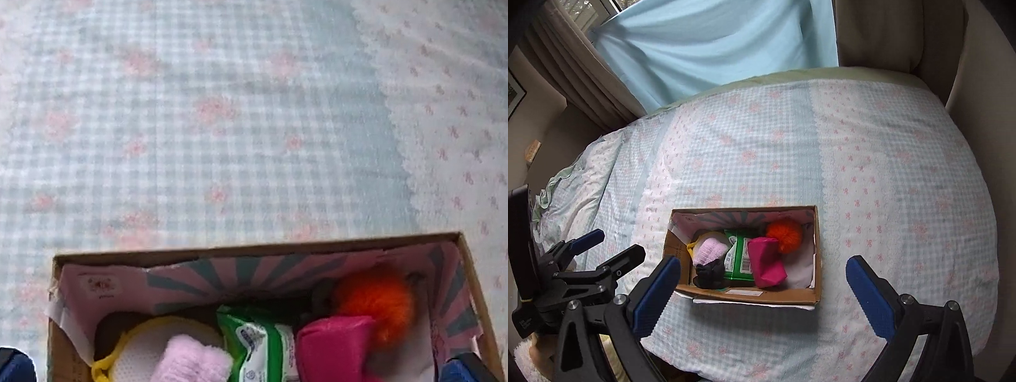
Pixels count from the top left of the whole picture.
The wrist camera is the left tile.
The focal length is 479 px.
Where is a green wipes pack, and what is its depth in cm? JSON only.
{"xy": [267, 375], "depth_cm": 34.7}
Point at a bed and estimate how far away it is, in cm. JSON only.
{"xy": [240, 92], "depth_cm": 52.2}
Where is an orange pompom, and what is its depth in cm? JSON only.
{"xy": [375, 295], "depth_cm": 36.0}
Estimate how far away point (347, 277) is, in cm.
37.3
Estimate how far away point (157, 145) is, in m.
0.487
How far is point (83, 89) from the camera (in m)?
0.516
